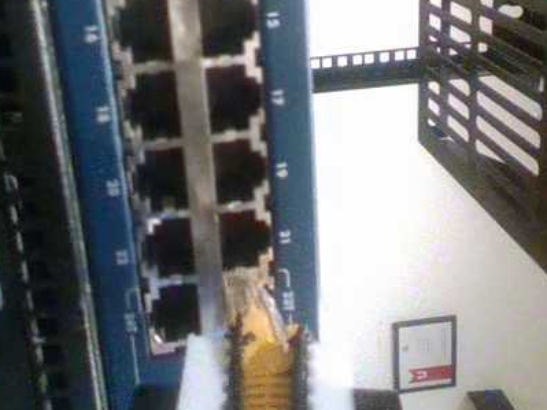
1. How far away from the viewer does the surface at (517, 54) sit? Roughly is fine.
41 centimeters
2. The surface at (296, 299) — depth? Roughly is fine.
17 centimeters
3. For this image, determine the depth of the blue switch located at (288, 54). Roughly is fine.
15 centimeters
